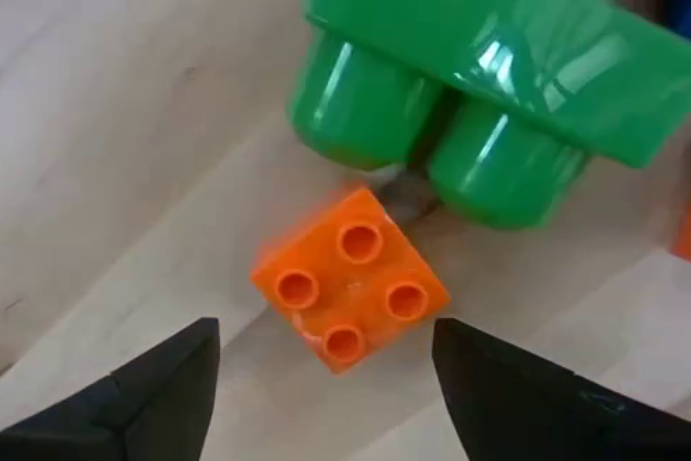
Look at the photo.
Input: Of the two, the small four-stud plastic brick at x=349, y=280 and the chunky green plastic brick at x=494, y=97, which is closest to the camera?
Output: The chunky green plastic brick.
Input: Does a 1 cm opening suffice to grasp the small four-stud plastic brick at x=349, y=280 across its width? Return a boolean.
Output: False
